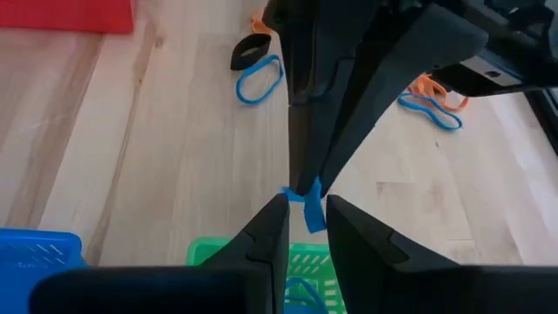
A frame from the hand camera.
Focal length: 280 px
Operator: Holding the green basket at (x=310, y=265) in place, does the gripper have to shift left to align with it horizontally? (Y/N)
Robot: N
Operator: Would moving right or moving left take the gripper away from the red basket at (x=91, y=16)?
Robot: right
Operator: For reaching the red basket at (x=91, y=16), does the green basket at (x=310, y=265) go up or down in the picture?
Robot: up
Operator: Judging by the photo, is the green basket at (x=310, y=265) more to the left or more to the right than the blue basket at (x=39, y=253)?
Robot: right
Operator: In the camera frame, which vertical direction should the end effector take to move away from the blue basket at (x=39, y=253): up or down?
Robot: up
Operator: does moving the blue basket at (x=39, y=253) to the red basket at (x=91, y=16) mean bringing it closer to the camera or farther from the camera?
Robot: farther
